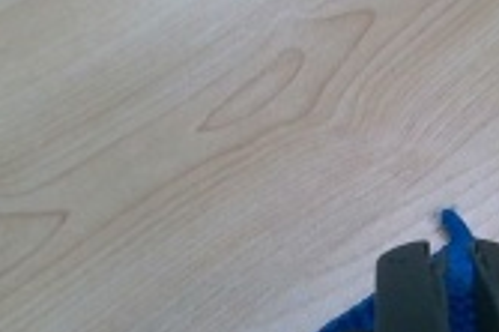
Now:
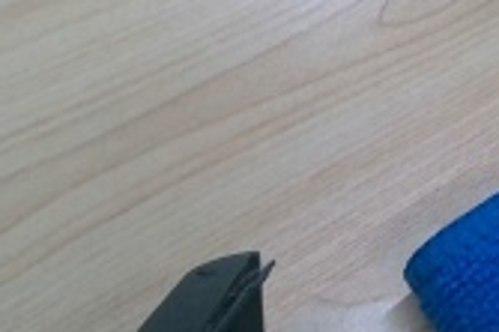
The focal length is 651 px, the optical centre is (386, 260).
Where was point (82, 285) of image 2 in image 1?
out of view
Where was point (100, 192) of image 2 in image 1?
out of view
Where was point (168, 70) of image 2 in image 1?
out of view
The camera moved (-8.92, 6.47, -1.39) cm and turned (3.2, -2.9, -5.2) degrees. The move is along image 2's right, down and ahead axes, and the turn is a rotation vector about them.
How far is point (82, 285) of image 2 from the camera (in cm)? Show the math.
In image 1: out of view, so can't triangulate
Estimated depth ≈ 12.1 cm
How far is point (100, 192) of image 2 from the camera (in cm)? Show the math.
In image 1: out of view, so can't triangulate
Estimated depth ≈ 13.0 cm
